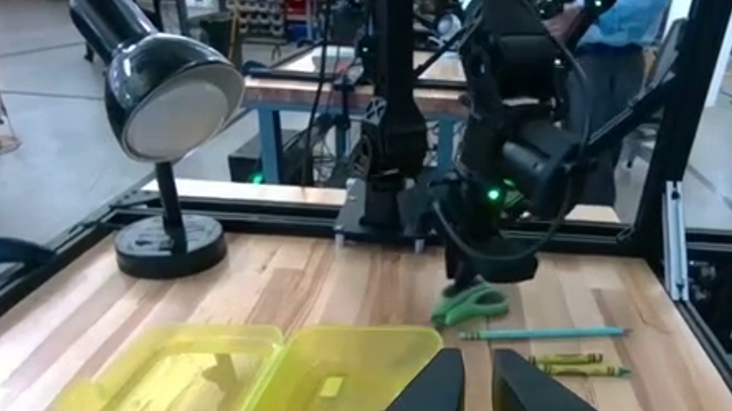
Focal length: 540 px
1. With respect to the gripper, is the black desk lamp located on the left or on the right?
left
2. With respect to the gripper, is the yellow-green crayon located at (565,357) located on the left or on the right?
right
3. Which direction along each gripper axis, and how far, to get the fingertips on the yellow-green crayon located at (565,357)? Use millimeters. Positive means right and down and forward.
[118, 192, 377]
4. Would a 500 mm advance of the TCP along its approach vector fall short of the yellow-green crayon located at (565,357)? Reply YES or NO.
NO
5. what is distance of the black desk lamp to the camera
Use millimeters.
444
